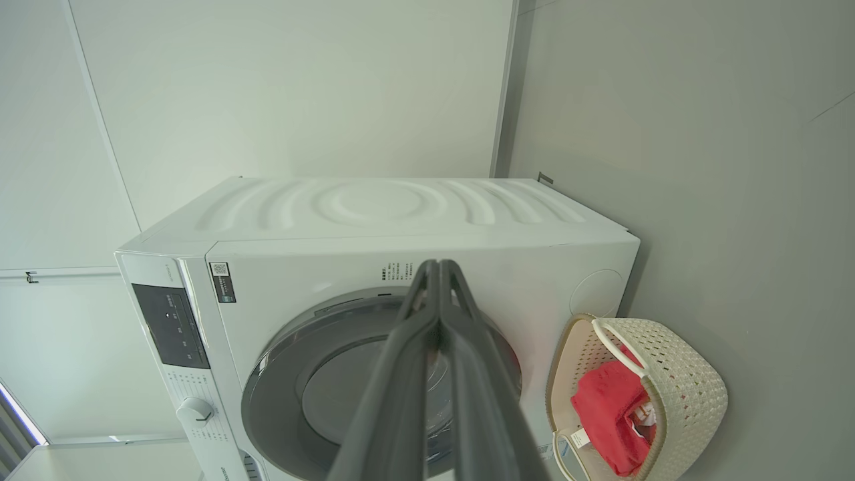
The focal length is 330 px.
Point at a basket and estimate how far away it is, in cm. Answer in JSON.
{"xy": [681, 381], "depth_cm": 34.9}
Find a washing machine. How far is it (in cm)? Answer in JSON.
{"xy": [268, 274], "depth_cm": 39.3}
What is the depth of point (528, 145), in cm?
87.3
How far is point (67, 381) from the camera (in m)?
1.010
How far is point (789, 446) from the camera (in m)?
0.302
